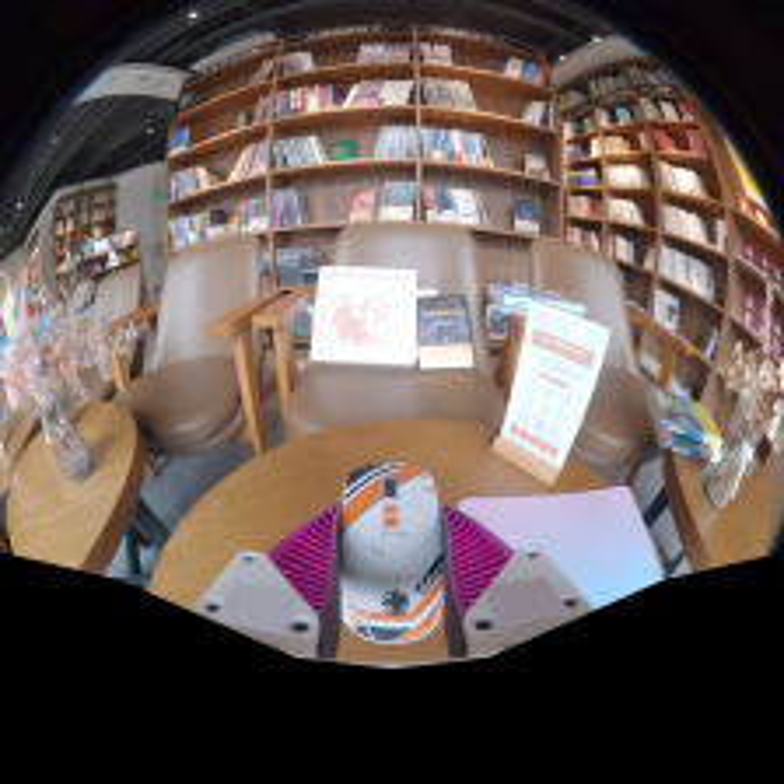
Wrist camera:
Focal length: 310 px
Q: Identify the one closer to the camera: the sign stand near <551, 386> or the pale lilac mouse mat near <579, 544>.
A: the pale lilac mouse mat
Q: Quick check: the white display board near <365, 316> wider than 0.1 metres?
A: yes
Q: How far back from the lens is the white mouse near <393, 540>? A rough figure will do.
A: 12 centimetres
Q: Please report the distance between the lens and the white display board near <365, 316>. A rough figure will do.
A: 84 centimetres
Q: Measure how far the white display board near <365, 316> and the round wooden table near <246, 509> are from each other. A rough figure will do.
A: 64 centimetres
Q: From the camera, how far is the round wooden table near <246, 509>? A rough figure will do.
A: 31 centimetres
